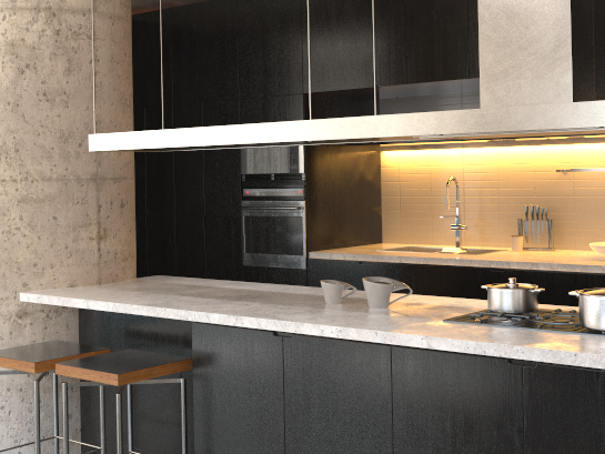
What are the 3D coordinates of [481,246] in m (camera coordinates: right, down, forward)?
(1.40, 0.15, 7.77)

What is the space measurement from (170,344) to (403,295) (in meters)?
1.22

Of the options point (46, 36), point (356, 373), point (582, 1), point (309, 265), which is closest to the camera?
point (582, 1)

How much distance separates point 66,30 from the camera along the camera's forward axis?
5.43 meters

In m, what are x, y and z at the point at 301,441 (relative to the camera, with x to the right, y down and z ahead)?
(0.00, 0.87, 4.09)

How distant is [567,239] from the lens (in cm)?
730

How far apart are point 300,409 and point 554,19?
1.84 metres

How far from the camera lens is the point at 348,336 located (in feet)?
12.8

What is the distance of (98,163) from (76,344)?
107cm

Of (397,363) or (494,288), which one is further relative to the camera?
(494,288)

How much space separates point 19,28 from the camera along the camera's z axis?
211 inches

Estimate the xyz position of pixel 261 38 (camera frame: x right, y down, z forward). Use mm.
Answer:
(-327, -1505, 7771)

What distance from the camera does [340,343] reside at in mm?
3930

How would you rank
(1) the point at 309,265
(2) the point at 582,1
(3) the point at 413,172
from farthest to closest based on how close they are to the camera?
(3) the point at 413,172
(1) the point at 309,265
(2) the point at 582,1

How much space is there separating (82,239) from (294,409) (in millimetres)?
1988

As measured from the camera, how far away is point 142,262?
882 centimetres

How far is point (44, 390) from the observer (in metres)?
5.49

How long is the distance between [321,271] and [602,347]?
13.9ft

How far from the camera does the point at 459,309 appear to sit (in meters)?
4.35

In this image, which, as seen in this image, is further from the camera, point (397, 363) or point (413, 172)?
point (413, 172)

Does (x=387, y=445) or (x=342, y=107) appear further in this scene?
(x=342, y=107)

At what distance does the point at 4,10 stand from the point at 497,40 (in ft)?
9.64

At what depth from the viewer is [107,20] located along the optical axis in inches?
221
